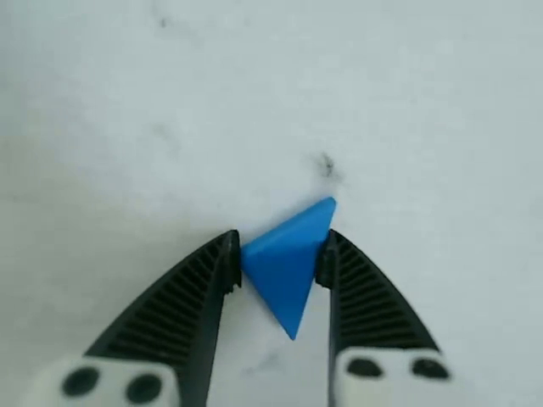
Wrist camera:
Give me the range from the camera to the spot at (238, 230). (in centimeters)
13.1cm
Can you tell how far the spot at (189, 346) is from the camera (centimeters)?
8.8cm
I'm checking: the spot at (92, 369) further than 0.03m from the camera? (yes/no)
Yes
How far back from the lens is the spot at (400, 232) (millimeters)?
137mm
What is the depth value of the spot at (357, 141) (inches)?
5.0in
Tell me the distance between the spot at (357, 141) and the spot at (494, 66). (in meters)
0.049m
